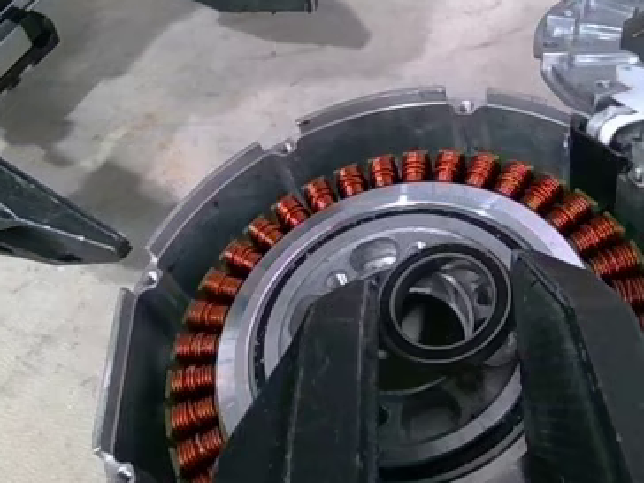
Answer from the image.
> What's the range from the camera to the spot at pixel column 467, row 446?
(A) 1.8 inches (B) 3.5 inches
B
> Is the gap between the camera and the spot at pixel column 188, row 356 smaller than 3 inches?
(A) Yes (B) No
B
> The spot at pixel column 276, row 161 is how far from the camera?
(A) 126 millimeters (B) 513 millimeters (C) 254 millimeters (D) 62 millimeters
A
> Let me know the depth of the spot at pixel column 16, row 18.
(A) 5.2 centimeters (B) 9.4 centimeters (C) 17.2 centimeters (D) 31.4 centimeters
C
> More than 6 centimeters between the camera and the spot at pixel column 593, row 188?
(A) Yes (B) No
A
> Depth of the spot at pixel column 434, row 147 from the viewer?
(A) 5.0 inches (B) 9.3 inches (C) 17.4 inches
A
